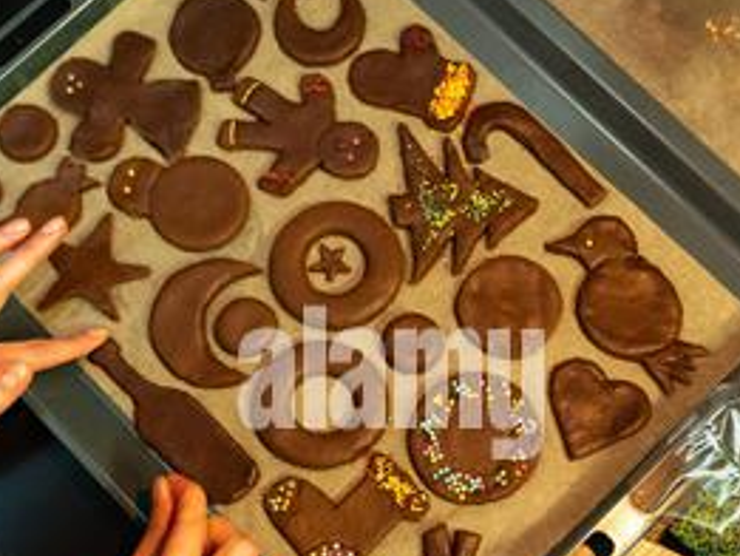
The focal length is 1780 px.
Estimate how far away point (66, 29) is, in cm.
98.4
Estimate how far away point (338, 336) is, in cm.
98.6
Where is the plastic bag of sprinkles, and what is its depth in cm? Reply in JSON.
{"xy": [738, 486], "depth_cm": 93.0}
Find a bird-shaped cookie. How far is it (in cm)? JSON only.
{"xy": [630, 302], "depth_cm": 98.1}
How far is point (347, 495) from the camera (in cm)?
96.7
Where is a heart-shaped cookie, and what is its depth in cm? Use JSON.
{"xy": [593, 407], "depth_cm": 97.1}
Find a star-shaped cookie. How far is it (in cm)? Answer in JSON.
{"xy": [92, 270], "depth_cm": 98.0}
